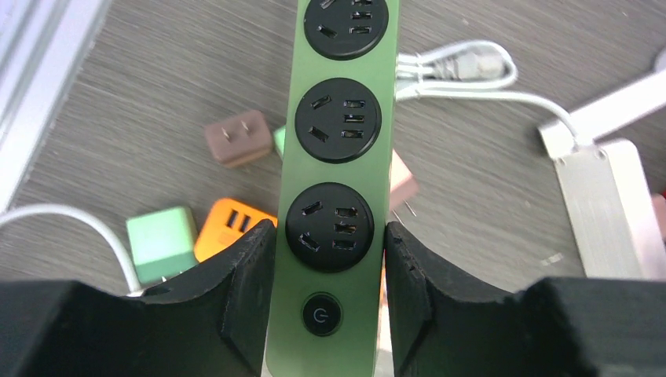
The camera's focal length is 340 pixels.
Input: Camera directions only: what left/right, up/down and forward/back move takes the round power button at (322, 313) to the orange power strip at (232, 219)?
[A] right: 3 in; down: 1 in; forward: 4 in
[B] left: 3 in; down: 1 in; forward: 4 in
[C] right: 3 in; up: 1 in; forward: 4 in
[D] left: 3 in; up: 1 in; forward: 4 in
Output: D
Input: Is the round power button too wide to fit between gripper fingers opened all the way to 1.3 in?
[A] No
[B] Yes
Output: A
